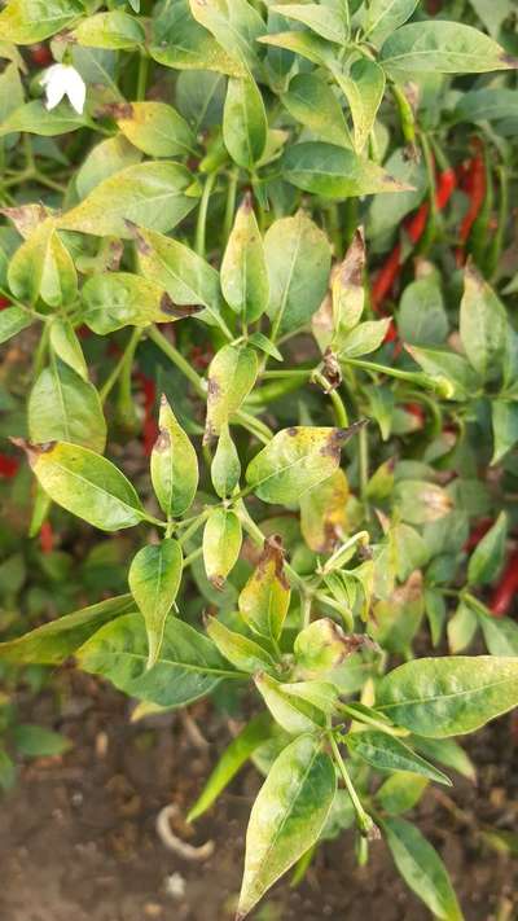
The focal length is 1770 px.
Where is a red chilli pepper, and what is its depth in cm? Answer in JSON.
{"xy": [415, 236], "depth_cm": 88.5}
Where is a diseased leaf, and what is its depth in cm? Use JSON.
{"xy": [170, 669], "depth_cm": 72.6}
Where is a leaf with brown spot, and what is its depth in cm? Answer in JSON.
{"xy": [267, 592], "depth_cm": 66.1}
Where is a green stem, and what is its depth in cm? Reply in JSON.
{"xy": [351, 790], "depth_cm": 64.1}
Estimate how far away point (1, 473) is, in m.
1.00
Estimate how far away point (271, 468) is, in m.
0.67
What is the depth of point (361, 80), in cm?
65.9
